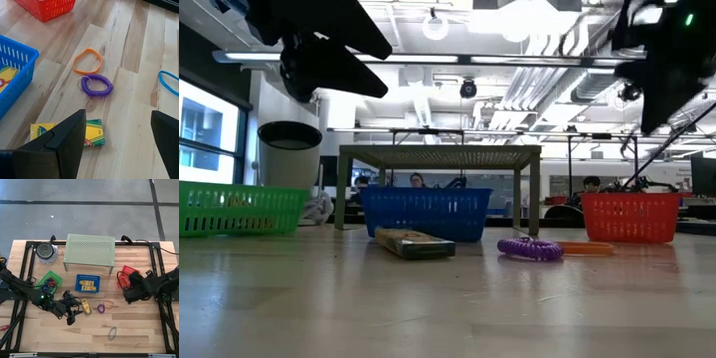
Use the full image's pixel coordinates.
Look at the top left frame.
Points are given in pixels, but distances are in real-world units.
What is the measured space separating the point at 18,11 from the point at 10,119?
0.25 metres

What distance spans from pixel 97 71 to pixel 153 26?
0.24 meters

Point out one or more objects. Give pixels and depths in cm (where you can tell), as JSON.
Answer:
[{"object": "bench", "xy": [142, 54], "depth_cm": 34.5}, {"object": "yellow crayon box", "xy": [87, 134]}]

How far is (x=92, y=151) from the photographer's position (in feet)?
0.72

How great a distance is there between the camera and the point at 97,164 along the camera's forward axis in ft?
0.69

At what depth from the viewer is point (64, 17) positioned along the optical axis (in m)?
0.37

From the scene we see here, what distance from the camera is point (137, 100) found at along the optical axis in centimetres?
27.7

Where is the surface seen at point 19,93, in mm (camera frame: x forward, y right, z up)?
(242, -101, -6)

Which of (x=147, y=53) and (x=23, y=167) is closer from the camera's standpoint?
(x=23, y=167)

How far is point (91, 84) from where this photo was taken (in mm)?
278

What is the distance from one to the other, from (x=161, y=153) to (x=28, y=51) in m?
0.21

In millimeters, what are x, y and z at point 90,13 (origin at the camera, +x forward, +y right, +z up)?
(398, 2, 187)

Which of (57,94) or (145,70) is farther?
(145,70)

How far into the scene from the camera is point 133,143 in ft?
0.76

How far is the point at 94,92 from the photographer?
0.855 feet

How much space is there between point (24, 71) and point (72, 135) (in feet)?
0.51

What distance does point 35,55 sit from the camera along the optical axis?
0.22 meters

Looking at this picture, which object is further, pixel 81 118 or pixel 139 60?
pixel 139 60
